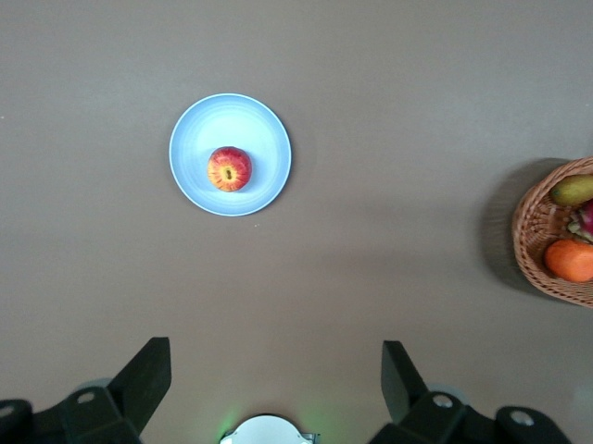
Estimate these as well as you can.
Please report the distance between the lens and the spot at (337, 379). 0.708 m.
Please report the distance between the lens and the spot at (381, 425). 0.733 m.
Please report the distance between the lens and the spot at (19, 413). 0.097 m.
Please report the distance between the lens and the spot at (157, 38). 0.571 m.
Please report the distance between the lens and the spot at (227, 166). 0.551 m.
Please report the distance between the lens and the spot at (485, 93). 0.601 m.
